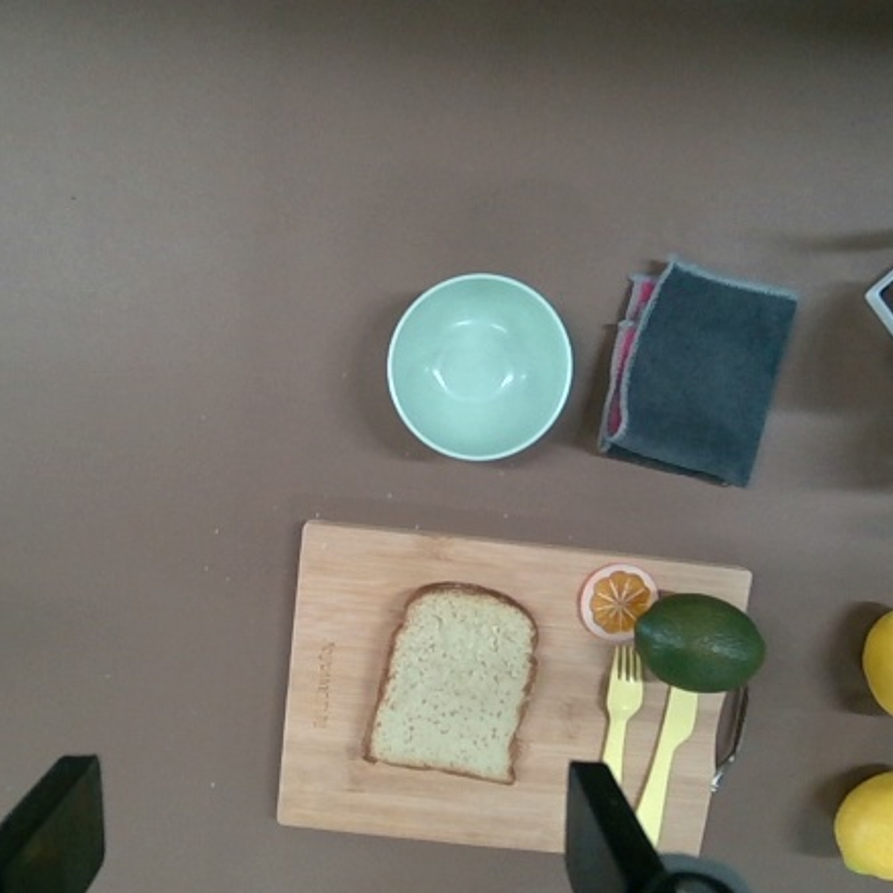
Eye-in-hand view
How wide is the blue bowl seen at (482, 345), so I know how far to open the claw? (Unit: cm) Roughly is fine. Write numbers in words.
twelve centimetres
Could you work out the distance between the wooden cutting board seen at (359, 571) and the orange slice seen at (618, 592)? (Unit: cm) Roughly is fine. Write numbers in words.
nineteen centimetres
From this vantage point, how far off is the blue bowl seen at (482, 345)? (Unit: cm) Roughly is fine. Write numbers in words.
fifty-five centimetres
